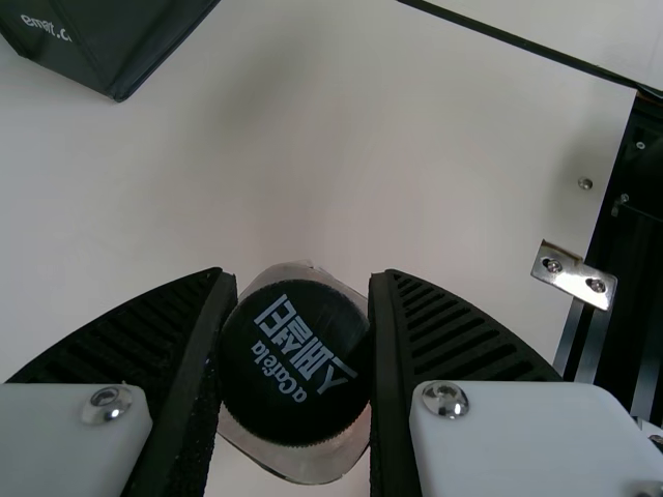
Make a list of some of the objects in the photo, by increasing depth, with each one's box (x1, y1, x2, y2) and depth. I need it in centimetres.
black metal frame: [554, 98, 663, 426], 33.0 cm
metal bracket: [530, 240, 617, 311], 35.5 cm
black fabric box: [0, 0, 219, 101], 37.3 cm

